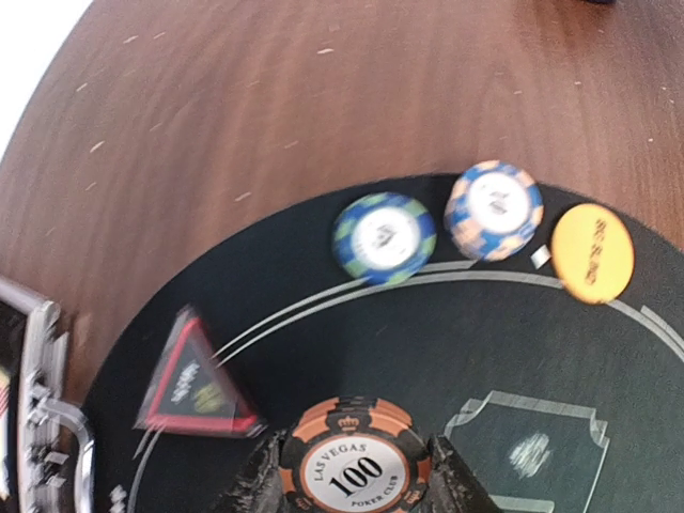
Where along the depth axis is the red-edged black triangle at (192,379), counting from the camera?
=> 15.5 cm
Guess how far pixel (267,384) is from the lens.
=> 15.6 cm
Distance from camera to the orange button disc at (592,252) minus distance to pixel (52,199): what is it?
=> -5.0 cm
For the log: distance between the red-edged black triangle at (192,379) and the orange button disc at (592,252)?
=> 20.3 cm
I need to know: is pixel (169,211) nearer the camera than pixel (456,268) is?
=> no
